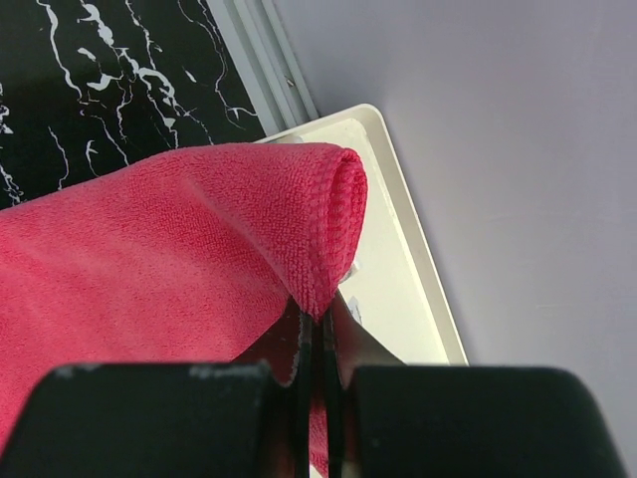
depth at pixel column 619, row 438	0.268 m
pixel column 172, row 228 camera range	0.159 m
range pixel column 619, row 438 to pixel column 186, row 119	0.387 m
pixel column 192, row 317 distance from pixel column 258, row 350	0.090 m
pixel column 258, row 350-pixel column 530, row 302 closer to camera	pixel column 258, row 350
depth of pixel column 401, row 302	0.356 m
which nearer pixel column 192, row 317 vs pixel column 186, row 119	pixel column 192, row 317
